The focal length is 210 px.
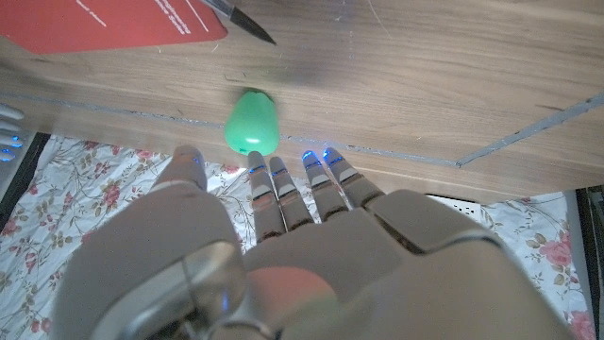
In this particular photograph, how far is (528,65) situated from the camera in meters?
0.173

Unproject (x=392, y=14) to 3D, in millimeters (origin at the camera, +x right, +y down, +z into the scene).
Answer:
(70, -108, 155)

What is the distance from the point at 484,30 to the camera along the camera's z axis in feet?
0.504

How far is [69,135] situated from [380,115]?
907 mm

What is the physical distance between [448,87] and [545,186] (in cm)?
35.1

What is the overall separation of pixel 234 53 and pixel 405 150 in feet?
0.943

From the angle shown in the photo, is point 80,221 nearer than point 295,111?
No

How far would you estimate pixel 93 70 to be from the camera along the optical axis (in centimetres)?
29.7

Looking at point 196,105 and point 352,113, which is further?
point 196,105

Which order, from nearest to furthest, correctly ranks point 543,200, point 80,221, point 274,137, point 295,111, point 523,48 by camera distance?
1. point 523,48
2. point 274,137
3. point 295,111
4. point 543,200
5. point 80,221

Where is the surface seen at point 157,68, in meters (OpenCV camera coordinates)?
(-0.177, -0.123, 0.266)

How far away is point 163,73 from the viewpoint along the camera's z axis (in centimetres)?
27.3

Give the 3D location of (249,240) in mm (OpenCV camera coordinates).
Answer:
(-131, 165, 580)

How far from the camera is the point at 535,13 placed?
0.138m

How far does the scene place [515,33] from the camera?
0.152m

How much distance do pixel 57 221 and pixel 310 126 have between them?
837mm

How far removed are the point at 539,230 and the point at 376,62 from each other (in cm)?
63.2

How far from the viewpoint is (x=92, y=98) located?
15.13 inches

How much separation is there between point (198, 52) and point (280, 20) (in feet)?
0.344

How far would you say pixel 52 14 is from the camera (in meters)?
0.163

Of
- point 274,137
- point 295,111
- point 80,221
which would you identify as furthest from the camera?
point 80,221

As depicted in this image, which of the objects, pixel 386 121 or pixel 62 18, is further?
pixel 386 121

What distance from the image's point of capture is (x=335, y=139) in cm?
35.6
